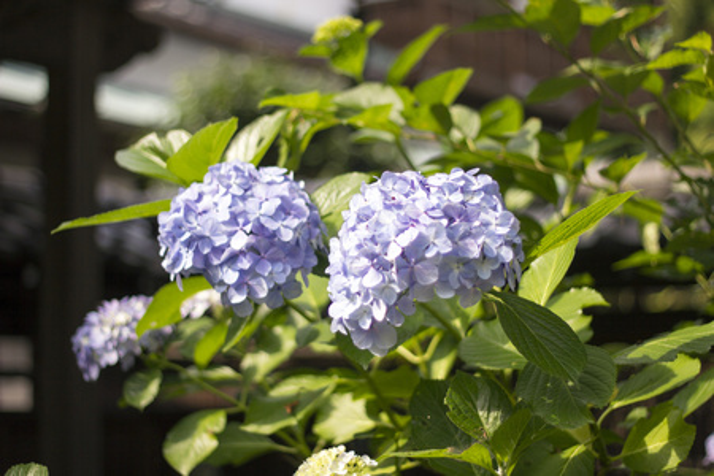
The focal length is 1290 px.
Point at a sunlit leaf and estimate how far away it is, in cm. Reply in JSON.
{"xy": [118, 214], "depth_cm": 102.3}
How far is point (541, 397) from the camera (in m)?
0.90
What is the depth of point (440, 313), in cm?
108.6
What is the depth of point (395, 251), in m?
0.85
